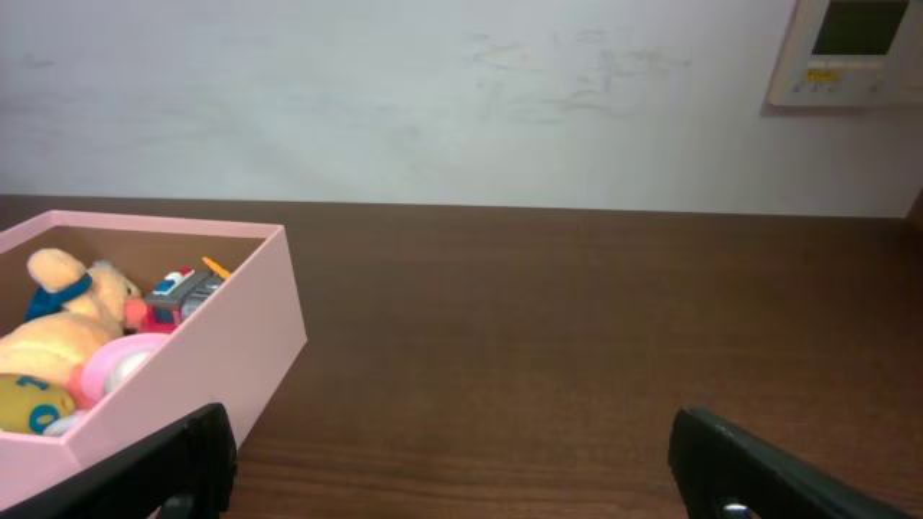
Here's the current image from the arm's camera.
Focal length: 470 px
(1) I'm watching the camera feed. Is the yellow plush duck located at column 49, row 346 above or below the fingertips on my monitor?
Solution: above
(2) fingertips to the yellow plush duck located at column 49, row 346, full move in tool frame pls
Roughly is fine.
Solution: 25cm left, 10cm down, 16cm forward
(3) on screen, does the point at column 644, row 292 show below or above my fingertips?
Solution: above
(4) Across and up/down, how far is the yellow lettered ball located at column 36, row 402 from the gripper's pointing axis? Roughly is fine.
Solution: 22cm left, 10cm down
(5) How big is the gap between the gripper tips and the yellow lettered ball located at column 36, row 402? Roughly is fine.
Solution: 27cm
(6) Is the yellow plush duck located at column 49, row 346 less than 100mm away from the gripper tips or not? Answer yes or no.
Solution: no
